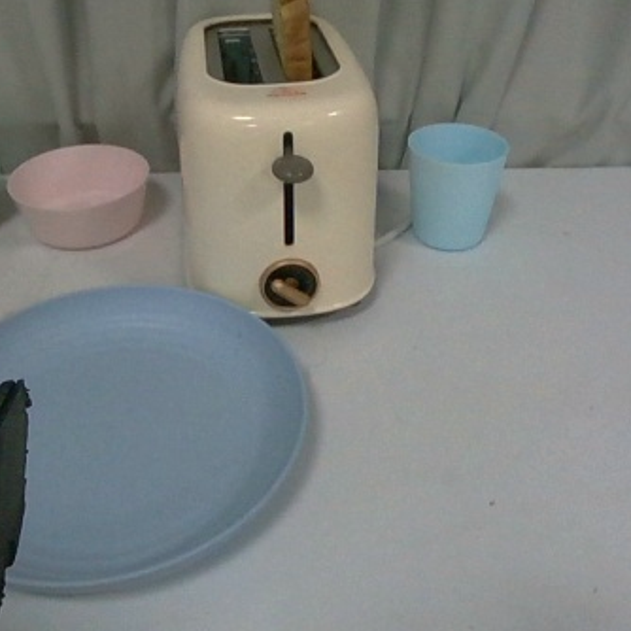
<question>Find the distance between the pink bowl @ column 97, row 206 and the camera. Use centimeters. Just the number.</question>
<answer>59.5</answer>
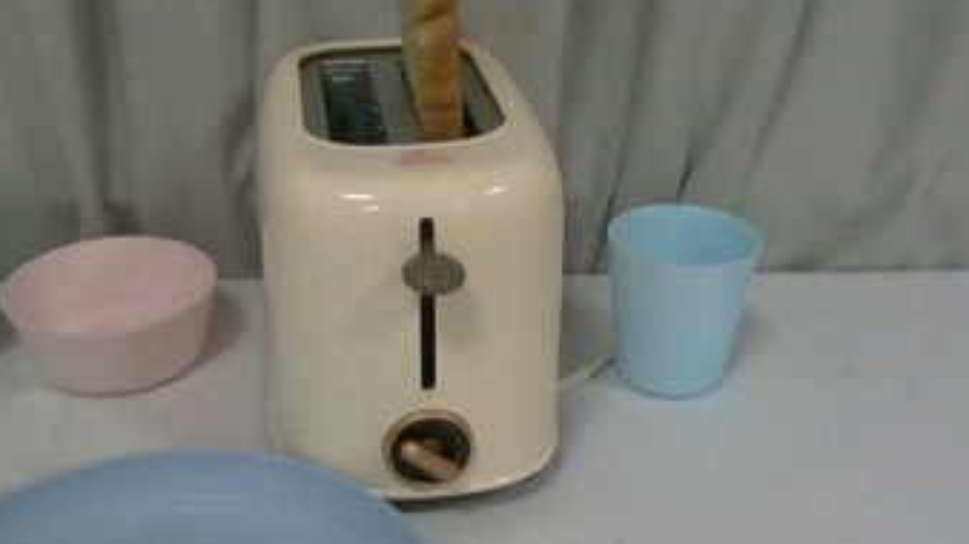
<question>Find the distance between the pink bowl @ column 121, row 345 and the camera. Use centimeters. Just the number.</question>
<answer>59.6</answer>
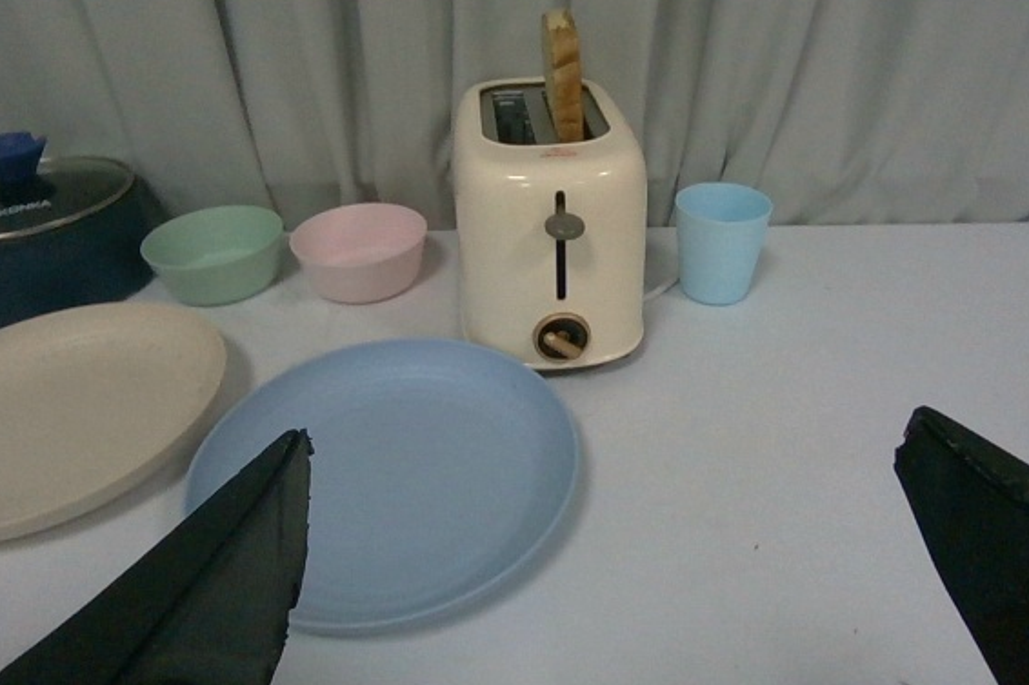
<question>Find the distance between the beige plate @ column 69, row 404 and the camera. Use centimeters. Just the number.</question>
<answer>50.4</answer>
